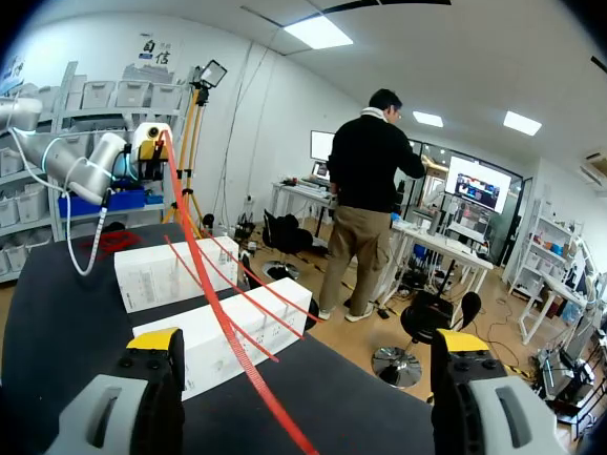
The spot at pixel (241, 245) vs the spot at pixel (124, 235): how much deeper into the scene is the first? Answer: Approx. 192 cm.
The spot at pixel (425, 240) vs the spot at pixel (236, 364): how much deeper into the scene is the first? Answer: Approx. 120 cm.
The spot at pixel (209, 114) vs the spot at pixel (378, 345): how much deeper into the scene is the first? Answer: Approx. 81 cm.
What's the camera's distance to the spot at pixel (238, 184)? Answer: Approx. 285 cm.
What is the true 3D distance from the spot at pixel (378, 345) to the spot at pixel (238, 184)? Answer: Approx. 249 cm.
Tell me the distance between the spot at pixel (425, 240) and the spot at pixel (236, 364). Answer: Approx. 157 cm.
